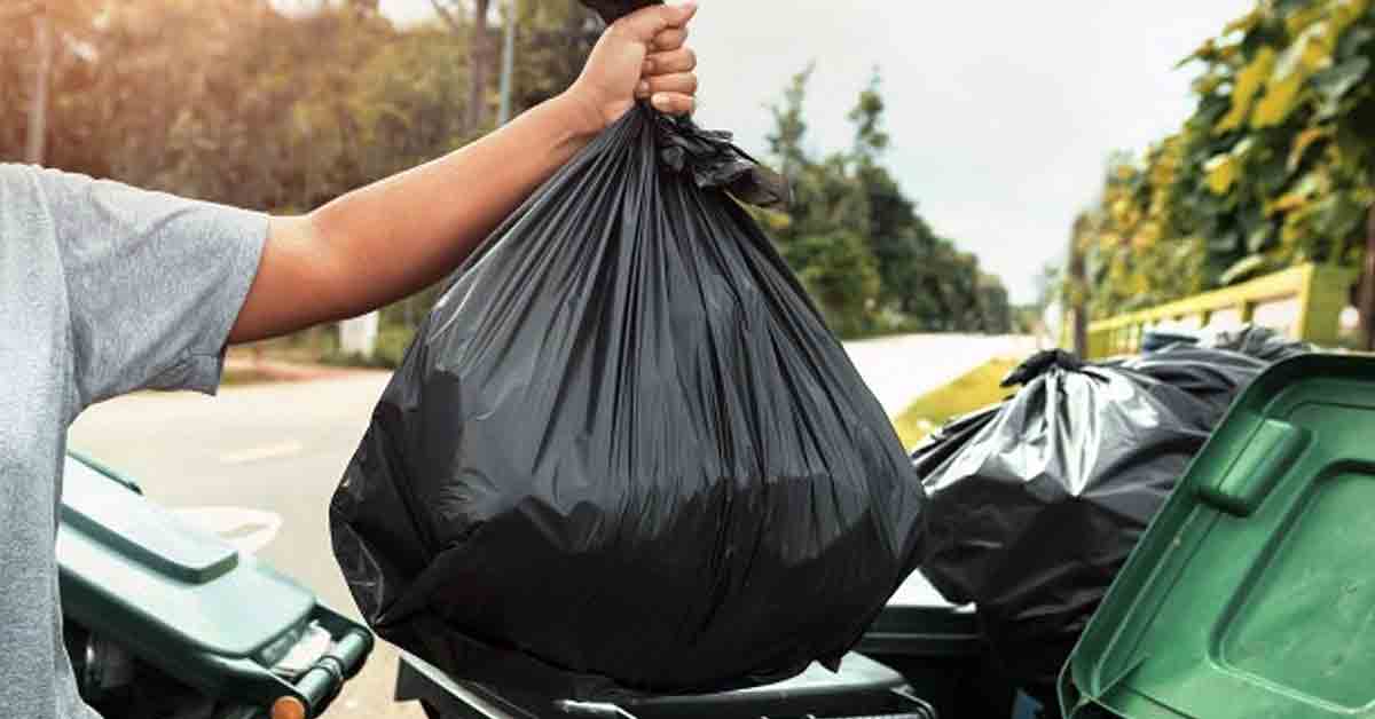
**Question:** Any idea how wide the large black trash bag at column 627, row 449 is (centimetres)?
**Answer:** 46 cm wide.

**Question:** Does the width of the t-shirt sleeve exceed 29 cm? Reply YES or NO.
**Answer:** NO

**Question:** longest dimension the tied bag knot at column 717, row 163
Use centimetres.
**Answer:** Looks like 15 cm.

**Question:** The large black trash bag at column 627, row 449 is how far from the camera (centimetres)?
**Answer:** The depth is 156 cm.

